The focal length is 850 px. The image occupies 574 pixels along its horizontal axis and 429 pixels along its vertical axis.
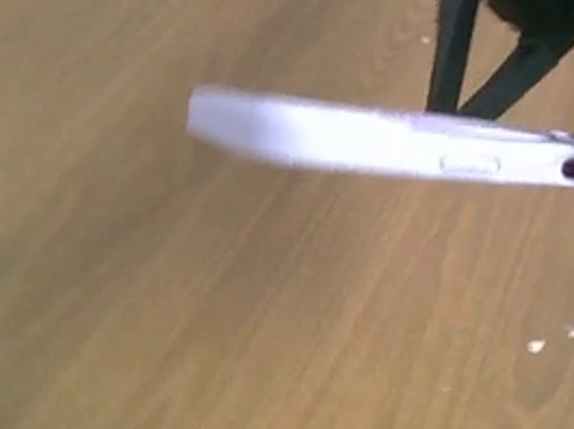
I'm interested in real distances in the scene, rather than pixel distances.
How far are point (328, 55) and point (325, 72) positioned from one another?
1.6 centimetres

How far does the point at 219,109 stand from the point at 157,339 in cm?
16.2

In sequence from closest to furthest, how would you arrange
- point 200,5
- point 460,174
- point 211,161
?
1. point 460,174
2. point 211,161
3. point 200,5

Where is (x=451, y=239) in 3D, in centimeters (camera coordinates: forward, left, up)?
(41.6, -8.2, -1.2)

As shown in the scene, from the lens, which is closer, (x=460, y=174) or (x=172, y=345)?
(x=460, y=174)

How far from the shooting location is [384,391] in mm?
357

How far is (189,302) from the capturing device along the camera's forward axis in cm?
37.9

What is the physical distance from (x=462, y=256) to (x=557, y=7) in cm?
14.4

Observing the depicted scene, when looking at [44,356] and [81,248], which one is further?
[81,248]

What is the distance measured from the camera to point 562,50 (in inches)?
12.20

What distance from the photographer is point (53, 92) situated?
45.7cm

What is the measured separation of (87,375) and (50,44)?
0.208 m

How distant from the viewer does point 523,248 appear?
16.37 inches

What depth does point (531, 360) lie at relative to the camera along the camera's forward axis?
0.372 meters

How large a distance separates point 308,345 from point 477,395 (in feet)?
0.249

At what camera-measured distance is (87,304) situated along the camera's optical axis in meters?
0.374

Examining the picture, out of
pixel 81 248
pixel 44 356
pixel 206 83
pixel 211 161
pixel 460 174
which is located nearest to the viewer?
pixel 460 174

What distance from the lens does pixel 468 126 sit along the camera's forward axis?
21.5cm

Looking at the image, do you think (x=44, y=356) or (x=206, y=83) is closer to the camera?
(x=44, y=356)

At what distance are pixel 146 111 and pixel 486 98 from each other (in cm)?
20.9

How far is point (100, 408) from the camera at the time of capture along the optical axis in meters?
0.342

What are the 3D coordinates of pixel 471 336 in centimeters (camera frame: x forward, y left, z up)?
(37.8, -8.3, -5.5)

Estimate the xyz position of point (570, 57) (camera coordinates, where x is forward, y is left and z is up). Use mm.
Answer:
(527, -183, 102)
